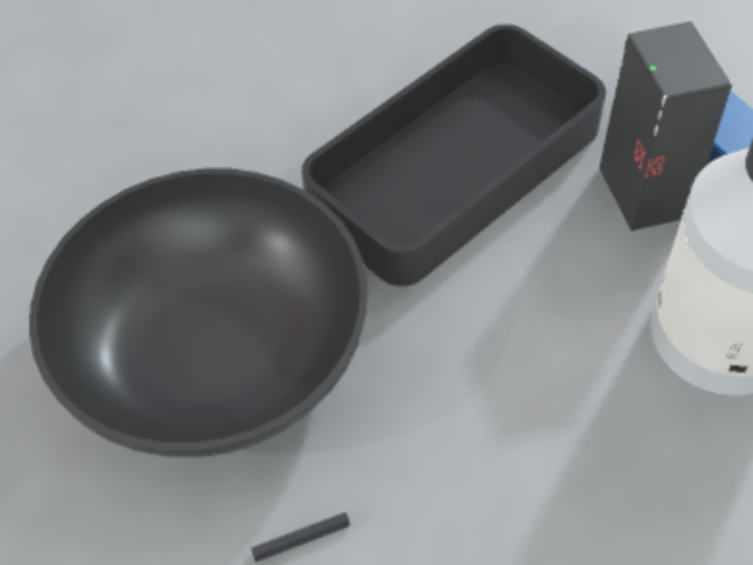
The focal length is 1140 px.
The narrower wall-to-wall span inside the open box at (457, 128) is 6.4 cm.
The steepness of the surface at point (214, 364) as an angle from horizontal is 0°.
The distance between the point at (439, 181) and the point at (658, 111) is 11.4 cm.
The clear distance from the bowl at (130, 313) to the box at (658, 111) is 12.5 cm.
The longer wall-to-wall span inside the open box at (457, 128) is 13.4 cm.
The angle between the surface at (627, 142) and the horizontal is 90°.
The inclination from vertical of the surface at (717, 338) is 0°.
